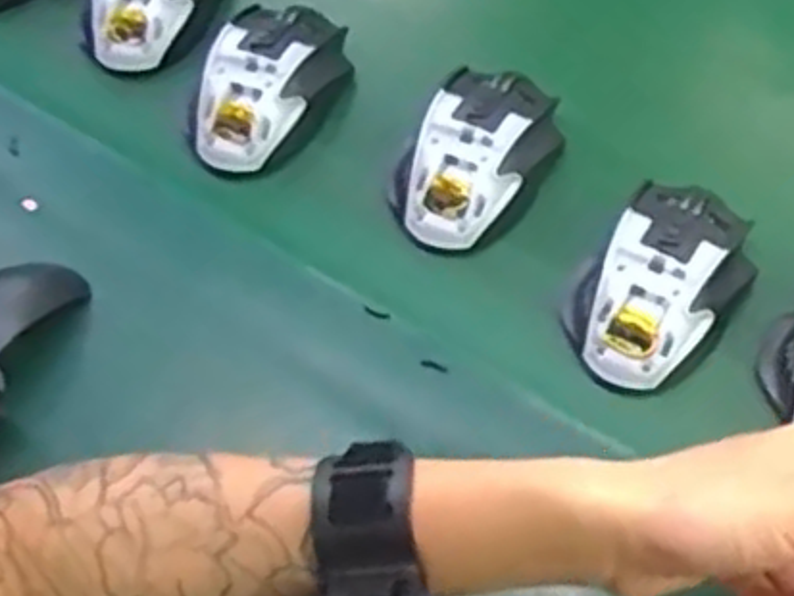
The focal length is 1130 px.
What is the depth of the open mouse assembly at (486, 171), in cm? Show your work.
Edges: (529, 79), (413, 241)
Actual size: about 10.7 cm
Apparent size = sqrt((529 - 413)^2 + (241 - 79)^2) = 199 px
Depth = focal length * actual size / apparent size = 1130 * 10.7 / 199 = 60.8 cm
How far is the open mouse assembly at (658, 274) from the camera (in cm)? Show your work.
Edges: (723, 202), (588, 373)
Actual size: about 10.8 cm
Apparent size = sqrt((723 - 588)^2 + (373 - 202)^2) = 218 px
Depth = focal length * actual size / apparent size = 1130 * 10.8 / 218 = 56.0 cm
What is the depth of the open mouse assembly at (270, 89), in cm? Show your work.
Edges: (258, 4), (258, 174)
Actual size: about 9.7 cm
Apparent size = 174 - 4 = 170 px
Depth = focal length * actual size / apparent size = 1130 * 9.7 / 170 = 64.5 cm
